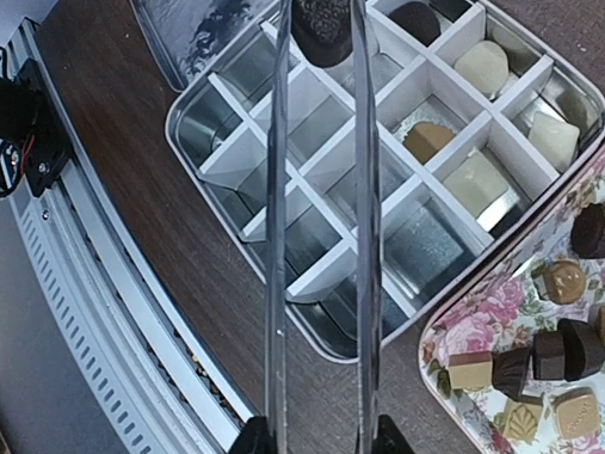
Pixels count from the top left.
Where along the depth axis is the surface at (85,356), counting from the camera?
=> Maybe 30.9 cm.
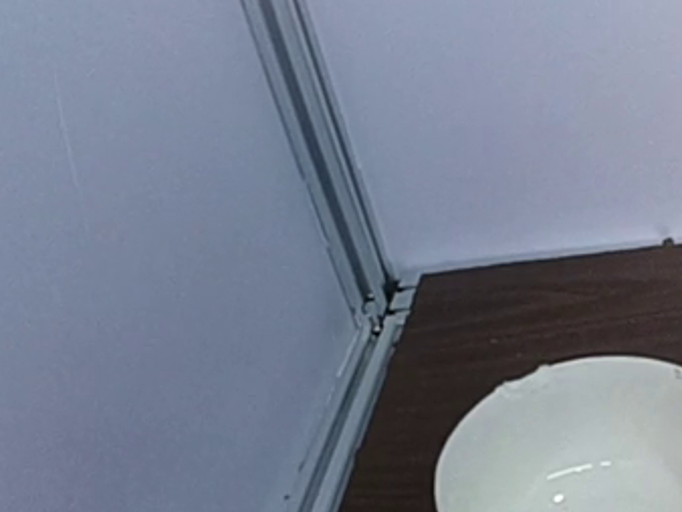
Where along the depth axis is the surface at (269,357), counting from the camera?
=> Maybe 39.2 cm.
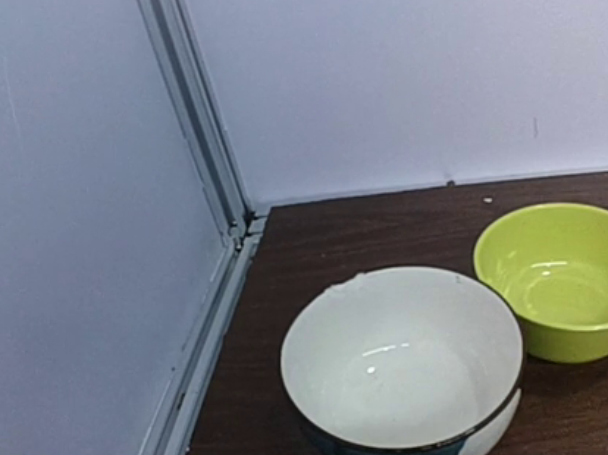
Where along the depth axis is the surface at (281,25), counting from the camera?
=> Maybe 42.2 cm.
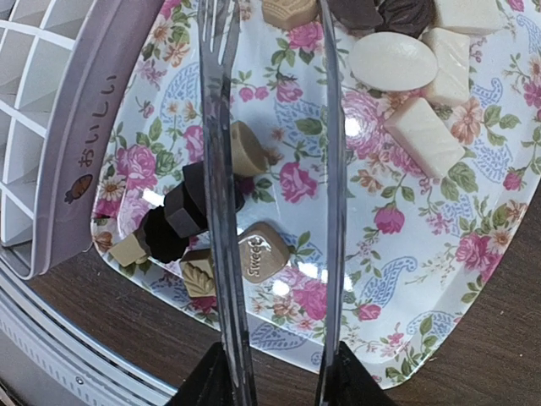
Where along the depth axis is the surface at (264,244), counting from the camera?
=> Maybe 13.6 cm.
